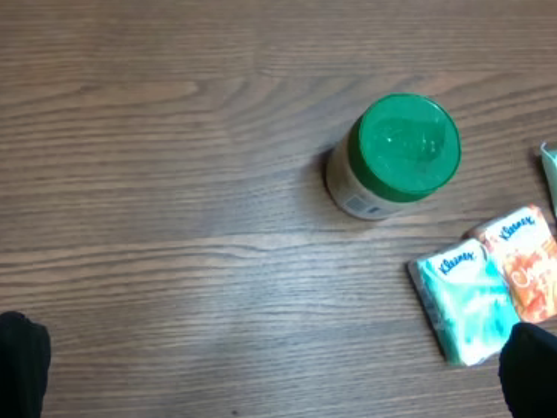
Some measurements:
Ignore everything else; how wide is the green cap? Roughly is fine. Around 69 mm
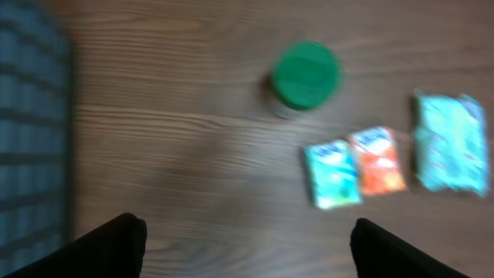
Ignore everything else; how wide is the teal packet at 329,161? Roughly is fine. Around 53 mm
